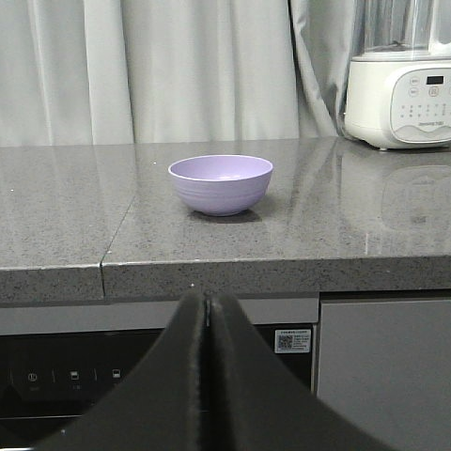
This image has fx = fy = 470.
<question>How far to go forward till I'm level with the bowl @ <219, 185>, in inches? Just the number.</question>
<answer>16.2</answer>
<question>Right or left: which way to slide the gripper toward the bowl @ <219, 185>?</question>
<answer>right</answer>
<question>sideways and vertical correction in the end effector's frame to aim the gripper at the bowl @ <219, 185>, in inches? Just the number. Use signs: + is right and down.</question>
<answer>(0.7, 3.8)</answer>
